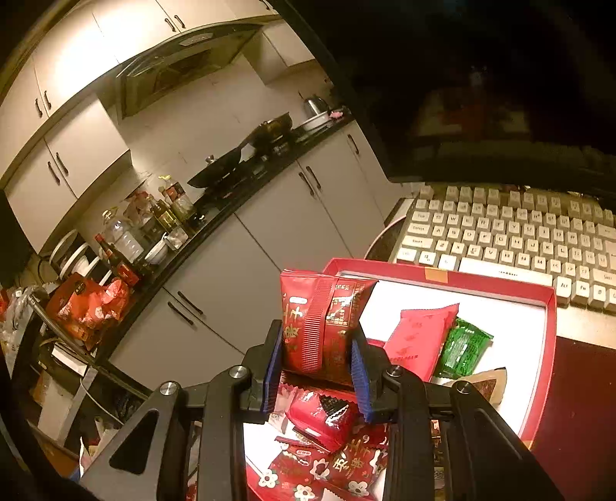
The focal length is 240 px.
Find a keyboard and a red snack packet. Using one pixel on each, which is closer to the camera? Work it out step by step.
Keyboard: pixel (465, 227), depth ≈ 22.4 cm
Red snack packet: pixel (322, 306), depth ≈ 11.3 cm
Comparison: 11.3 < 22.4
Closer: red snack packet
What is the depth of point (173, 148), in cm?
102.4
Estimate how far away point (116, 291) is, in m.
0.654
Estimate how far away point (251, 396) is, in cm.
7.1
